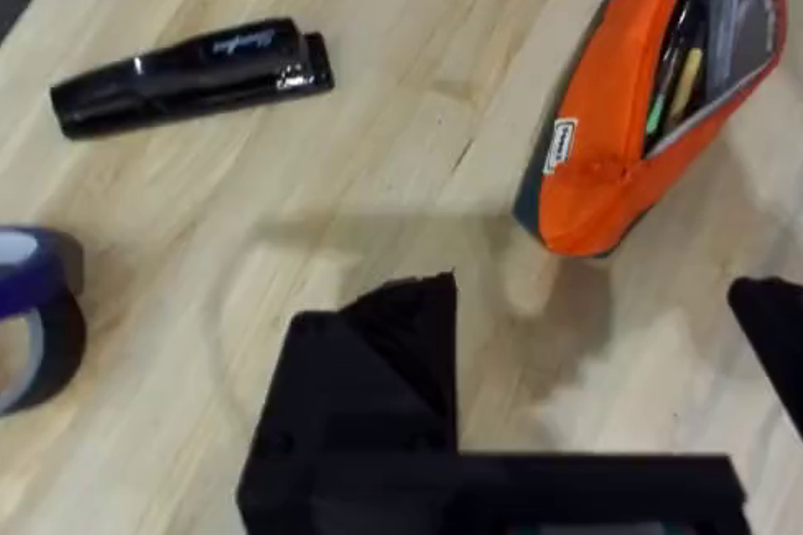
- How long do you think the black stapler seen at (x=191, y=76) is?
A: 30 centimeters
B: 51 centimeters
C: 86 centimeters
D: 17 centimeters
- D
